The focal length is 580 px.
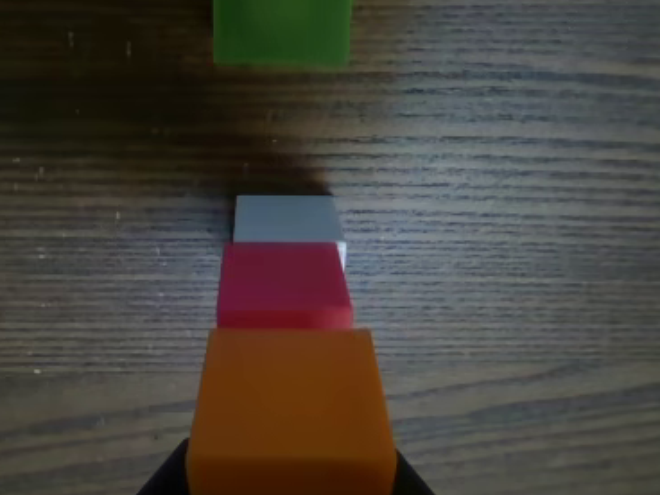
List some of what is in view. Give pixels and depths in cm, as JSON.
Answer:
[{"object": "red cube", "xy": [284, 287], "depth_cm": 11.1}, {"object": "orange cube", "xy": [293, 449], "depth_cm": 7.2}, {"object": "green cube", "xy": [284, 0], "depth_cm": 10.5}, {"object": "grey cube", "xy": [289, 219], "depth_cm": 14.0}]

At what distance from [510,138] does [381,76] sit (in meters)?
0.04

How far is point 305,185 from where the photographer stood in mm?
153

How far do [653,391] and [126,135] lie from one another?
0.609ft

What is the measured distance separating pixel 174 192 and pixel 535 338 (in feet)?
0.39

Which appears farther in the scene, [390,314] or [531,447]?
[531,447]

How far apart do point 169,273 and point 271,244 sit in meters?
0.05

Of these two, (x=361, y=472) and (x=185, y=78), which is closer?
(x=361, y=472)

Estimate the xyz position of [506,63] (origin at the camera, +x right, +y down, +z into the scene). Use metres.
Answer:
(0.042, -0.044, 0.144)

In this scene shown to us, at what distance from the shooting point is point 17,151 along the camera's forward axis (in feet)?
0.46

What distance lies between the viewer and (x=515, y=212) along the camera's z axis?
0.16 m

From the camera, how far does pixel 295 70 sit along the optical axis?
138mm

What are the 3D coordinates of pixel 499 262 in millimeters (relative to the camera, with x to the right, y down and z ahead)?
(48, 4, 170)

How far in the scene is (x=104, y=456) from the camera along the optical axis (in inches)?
7.46

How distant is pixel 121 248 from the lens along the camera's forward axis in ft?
0.51

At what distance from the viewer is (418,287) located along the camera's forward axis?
0.17m

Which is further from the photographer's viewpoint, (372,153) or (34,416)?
(34,416)

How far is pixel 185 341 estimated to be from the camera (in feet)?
0.56
